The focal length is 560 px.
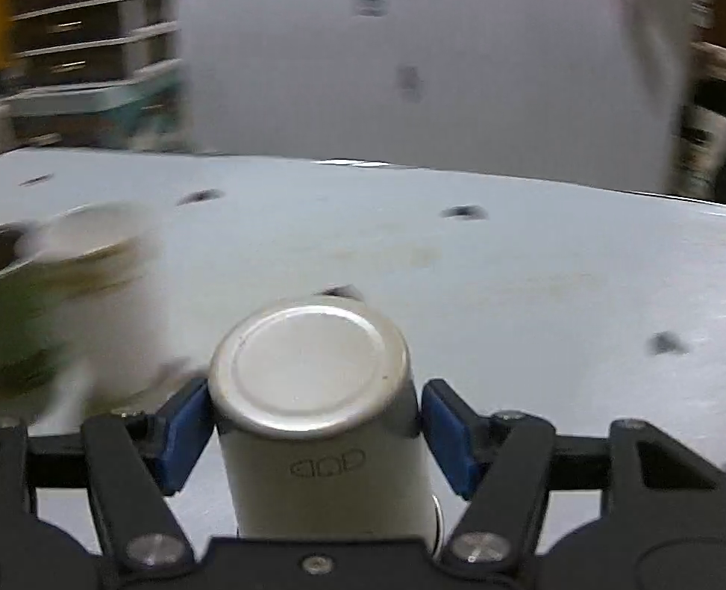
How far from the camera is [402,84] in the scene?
1.093 meters

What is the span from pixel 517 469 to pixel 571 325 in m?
0.291

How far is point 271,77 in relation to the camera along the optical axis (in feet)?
3.775

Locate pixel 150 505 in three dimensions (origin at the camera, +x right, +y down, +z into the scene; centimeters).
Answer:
(-2.8, 2.8, 6.6)

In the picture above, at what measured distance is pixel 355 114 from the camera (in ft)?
3.783

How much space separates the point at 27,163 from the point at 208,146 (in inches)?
26.09

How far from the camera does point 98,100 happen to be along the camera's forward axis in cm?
96.7

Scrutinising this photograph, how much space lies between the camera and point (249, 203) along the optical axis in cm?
50.4

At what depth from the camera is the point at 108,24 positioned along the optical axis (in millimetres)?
938

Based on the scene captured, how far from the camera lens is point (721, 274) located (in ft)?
1.277

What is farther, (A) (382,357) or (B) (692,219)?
(B) (692,219)

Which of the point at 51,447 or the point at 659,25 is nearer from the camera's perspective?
the point at 51,447

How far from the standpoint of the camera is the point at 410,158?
3.859 feet

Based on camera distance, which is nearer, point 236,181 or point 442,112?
point 236,181

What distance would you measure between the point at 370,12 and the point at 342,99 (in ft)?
0.668

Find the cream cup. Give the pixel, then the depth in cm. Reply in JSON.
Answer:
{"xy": [316, 406], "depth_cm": 11.4}

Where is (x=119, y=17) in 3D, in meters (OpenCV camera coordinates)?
(-0.481, -0.550, 0.929)

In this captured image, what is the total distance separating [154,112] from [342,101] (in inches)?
16.41
